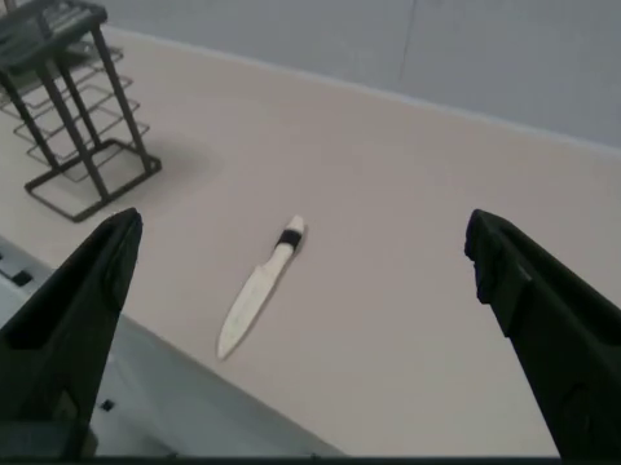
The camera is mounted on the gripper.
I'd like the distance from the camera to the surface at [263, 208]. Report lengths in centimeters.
49 cm.
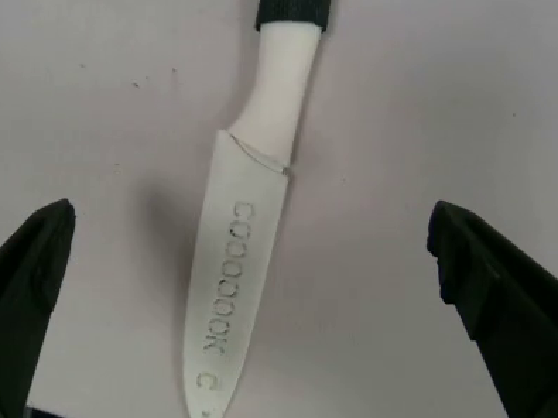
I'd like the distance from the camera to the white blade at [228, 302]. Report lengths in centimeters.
15 cm.
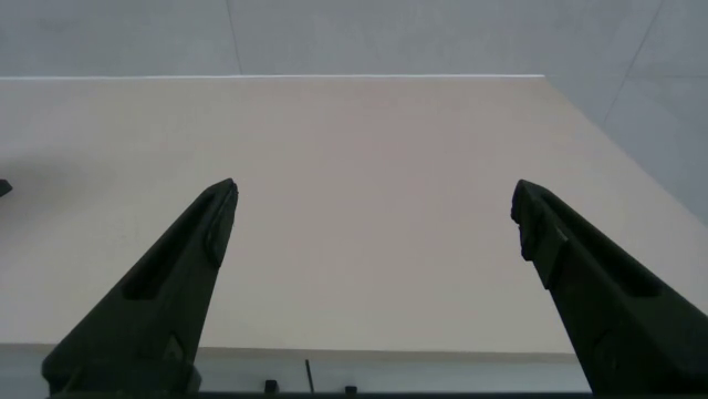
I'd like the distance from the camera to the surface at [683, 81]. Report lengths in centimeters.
71 cm.
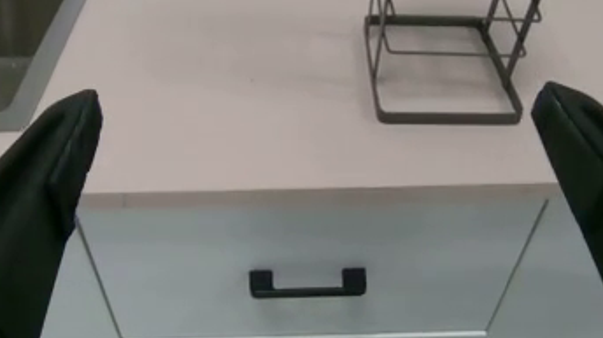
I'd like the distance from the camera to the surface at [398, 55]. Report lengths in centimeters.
51 cm.
